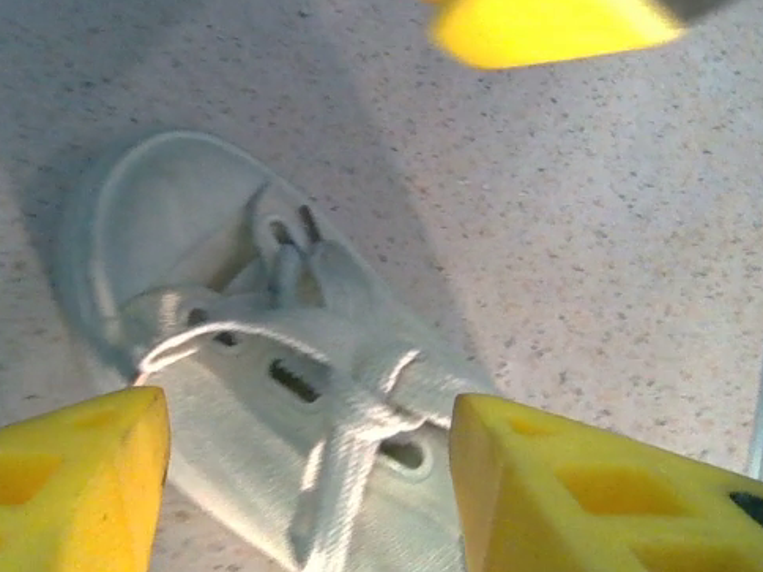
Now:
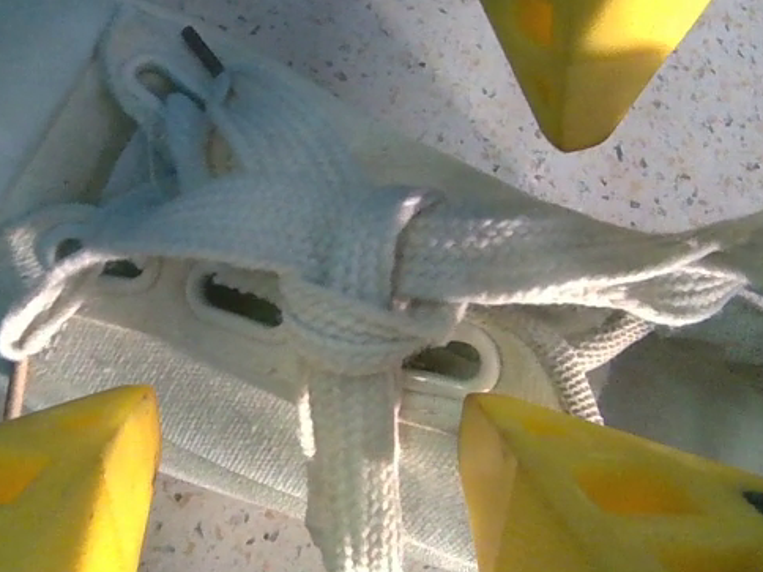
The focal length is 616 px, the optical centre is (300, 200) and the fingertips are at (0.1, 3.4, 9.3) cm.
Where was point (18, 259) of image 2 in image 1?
[162, 310]
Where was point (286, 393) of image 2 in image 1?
[300, 447]
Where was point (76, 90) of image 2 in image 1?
[230, 221]
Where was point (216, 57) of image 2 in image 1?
[317, 231]
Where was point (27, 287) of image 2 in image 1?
[163, 330]
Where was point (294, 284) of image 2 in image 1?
[339, 375]
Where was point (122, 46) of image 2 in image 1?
[266, 205]
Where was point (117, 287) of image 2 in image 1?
[219, 348]
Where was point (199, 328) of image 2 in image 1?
[260, 390]
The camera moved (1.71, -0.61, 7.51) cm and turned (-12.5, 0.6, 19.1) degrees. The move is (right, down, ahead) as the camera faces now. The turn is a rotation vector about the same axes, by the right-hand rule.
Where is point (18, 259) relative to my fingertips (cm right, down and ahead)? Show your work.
Match in image 1: (162, 310)
Lens distortion: small
With the camera's turn undone = (162, 310) rotated by (12.5, -0.6, -19.1) degrees = (179, 216)
Shift in x = 179 - 18 = 161 px
Pixels from centre = 179 - 300 = -121 px
Depth = (focal length * move right - pixels from centre * move ahead) / shift = (616 * 1.71 - (-121) * 7.51) / 161 = (1053.36 - (-908.71)) / 161 = 1962.07 / 161 = 12.2 cm
Right of the camera = (x - centre x) * depth / focal length = (18 - 300) * 12.2 / 616 = -5.6 cm
Down from the camera = (y - centre y) * depth / focal length = (259 - 200) * 12.2 / 616 = 1.2 cm
Offset = (right, down, depth) - fingertips = (-5.6, 1.2, 12.2) - (0.1, 3.4, 9.3) = (-5.7, -2.2, 2.9) cm
If I closed now, would that point be between the fingertips? no
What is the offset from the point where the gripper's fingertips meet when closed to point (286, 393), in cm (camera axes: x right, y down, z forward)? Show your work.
Match in image 1: (300, 447)
Lens distortion: small
With the camera's turn undone = (300, 447) rotated by (12.5, -0.6, -19.1) degrees = (348, 292)
Shift in y = 292 - 393 = -101 px
Pixels from centre = 292 - 200 = 92 px
Depth = (focal length * move down - pixels from centre * move ahead) / shift = (616 * (-0.61) - 92 * 7.51) / (-101) = (-375.76 - 690.92) / (-101) = -1066.68 / (-101) = 10.6 cm
Right of the camera = (x - centre x) * depth / focal length = (286 - 300) * 10.6 / 616 = -0.2 cm
Down from the camera = (y - centre y) * depth / focal length = (393 - 200) * 10.6 / 616 = 3.3 cm
Offset = (right, down, depth) - fingertips = (-0.2, 3.3, 10.6) - (0.1, 3.4, 9.3) = (-0.3, -0.1, 1.3) cm
If I closed now, would that point be between the fingertips? maybe
